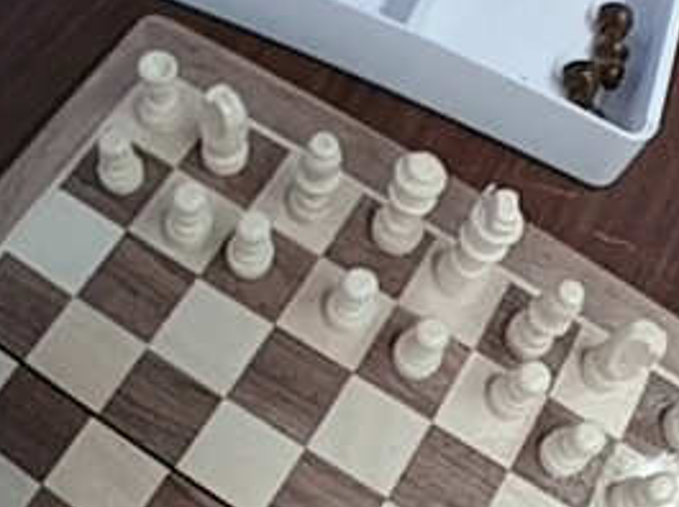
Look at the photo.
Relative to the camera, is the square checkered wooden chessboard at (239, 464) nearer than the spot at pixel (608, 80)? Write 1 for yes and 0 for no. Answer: 1
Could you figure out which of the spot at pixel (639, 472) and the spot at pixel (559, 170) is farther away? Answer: The spot at pixel (559, 170).
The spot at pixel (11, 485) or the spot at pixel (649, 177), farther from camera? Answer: The spot at pixel (649, 177).
